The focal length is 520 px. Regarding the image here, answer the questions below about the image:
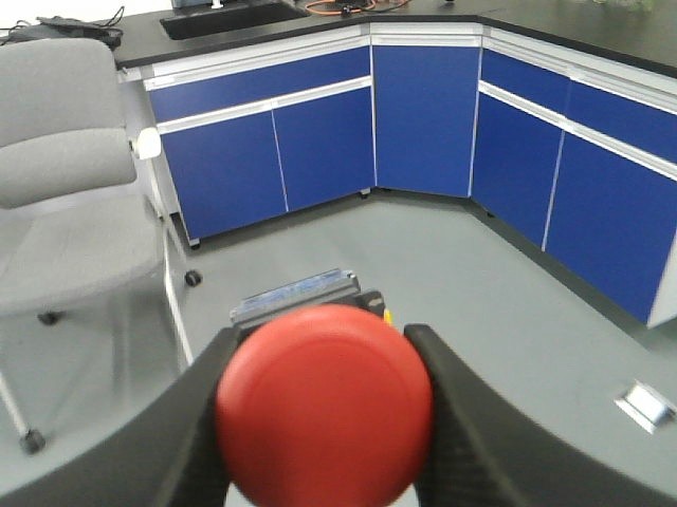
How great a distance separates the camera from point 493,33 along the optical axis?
63.81 inches

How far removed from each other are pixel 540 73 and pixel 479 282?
0.660 m

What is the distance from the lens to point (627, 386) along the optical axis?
1.333 metres

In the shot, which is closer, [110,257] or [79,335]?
[110,257]

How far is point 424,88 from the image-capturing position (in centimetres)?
183.7

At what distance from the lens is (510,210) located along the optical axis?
1.810 meters

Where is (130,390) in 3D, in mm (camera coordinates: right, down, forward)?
(-545, 447, 1464)

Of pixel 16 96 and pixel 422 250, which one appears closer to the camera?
pixel 16 96

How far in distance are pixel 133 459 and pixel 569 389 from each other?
4.837ft

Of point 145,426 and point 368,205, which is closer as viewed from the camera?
point 145,426

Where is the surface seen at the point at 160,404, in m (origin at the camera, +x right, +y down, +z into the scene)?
(-0.026, 0.028, 0.083)

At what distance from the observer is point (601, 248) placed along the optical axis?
4.856ft

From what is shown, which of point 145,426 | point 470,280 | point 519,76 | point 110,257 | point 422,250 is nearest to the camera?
point 145,426

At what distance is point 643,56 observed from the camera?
1188mm

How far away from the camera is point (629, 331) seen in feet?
4.854

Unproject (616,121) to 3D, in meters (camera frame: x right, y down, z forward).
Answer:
(0.720, -0.270, 1.308)

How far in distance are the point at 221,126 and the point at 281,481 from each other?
1747 millimetres

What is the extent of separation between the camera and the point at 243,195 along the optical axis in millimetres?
1924

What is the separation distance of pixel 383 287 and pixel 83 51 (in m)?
1.115

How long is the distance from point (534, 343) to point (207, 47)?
129.9 centimetres

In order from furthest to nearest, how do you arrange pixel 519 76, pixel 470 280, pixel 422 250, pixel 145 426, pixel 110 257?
pixel 422 250, pixel 470 280, pixel 519 76, pixel 110 257, pixel 145 426

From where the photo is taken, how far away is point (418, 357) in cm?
9.6

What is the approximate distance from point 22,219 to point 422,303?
1.223 m
